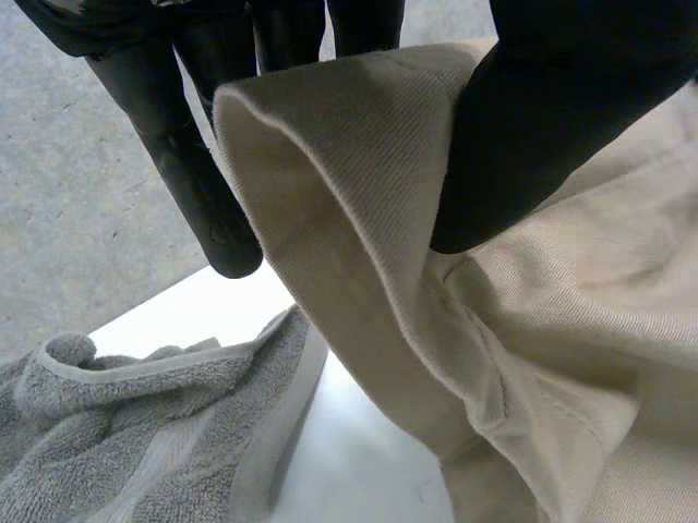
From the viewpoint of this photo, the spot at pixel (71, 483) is 236 mm away.
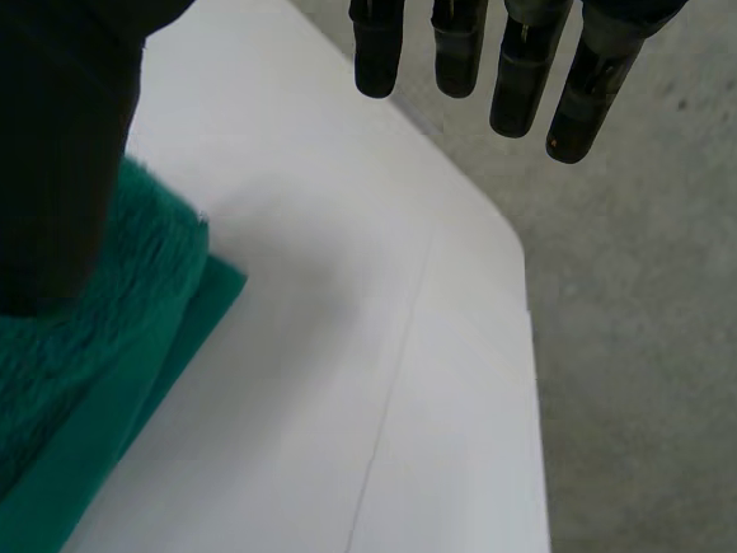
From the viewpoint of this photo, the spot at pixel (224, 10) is 394 mm away.
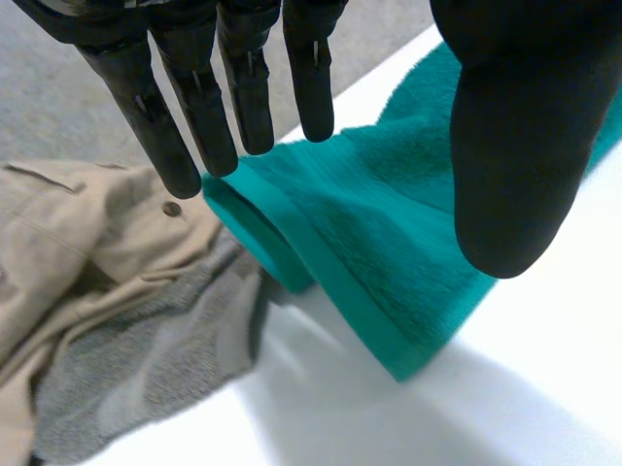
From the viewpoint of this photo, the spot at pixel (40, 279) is 238 mm away.
